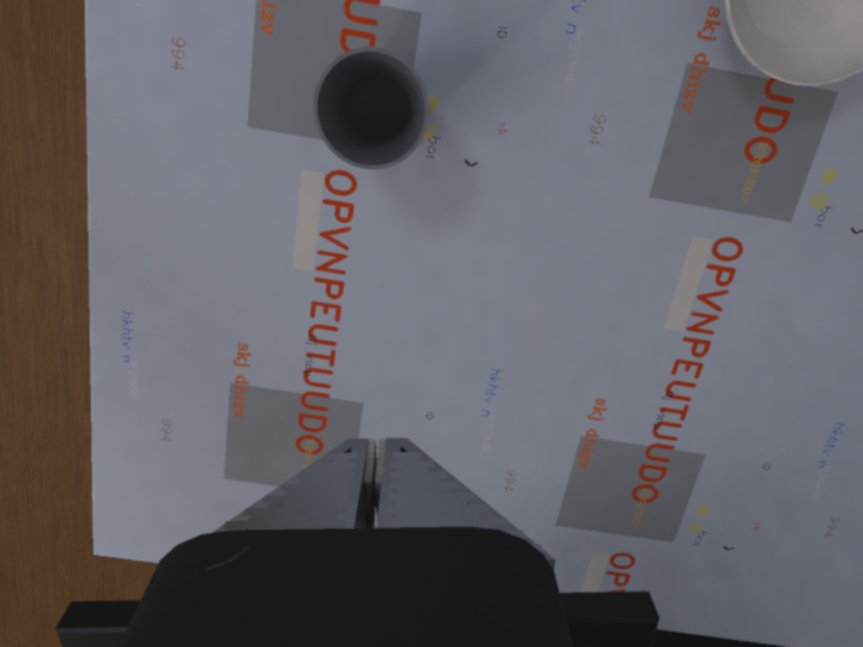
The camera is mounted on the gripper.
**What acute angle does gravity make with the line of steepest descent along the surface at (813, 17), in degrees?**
about 90°

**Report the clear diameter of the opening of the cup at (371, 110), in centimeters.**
about 5 cm

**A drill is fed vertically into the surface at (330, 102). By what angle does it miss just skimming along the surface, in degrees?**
about 7°

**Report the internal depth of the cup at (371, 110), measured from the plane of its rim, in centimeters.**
about 7 cm

